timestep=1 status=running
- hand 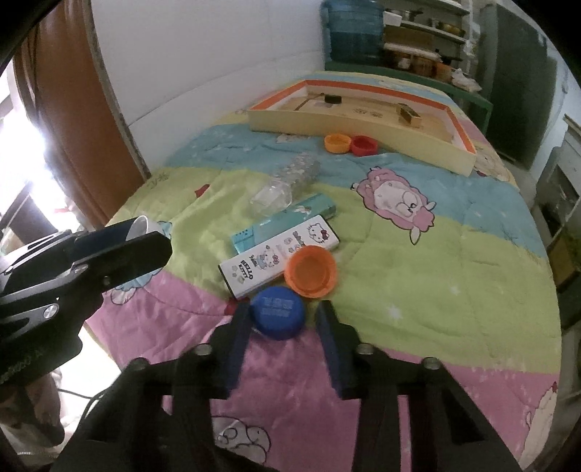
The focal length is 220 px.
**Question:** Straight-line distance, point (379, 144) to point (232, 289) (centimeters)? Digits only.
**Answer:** 22.3

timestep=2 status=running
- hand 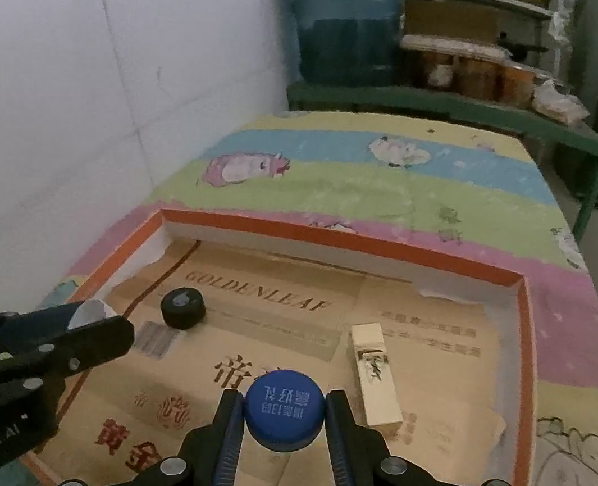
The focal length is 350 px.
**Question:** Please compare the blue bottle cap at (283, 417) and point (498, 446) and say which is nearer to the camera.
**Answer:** blue bottle cap at (283, 417)

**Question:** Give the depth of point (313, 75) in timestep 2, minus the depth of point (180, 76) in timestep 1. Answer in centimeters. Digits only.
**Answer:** 57.6

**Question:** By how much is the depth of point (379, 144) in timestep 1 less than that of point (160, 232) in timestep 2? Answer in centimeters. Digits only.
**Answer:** 7.5

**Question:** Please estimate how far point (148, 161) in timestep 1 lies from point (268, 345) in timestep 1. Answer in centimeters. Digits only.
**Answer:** 28.5

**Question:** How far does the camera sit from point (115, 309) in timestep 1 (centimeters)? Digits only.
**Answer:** 13.3

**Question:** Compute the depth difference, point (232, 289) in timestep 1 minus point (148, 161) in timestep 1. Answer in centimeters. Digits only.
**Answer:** -12.0

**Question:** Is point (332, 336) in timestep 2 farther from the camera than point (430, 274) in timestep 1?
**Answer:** yes

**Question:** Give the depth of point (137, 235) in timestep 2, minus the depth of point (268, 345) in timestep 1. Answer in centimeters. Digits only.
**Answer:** 15.7

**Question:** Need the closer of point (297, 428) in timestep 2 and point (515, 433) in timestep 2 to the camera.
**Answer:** point (297, 428) in timestep 2

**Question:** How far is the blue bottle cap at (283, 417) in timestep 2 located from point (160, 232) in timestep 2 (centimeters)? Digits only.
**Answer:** 23.7

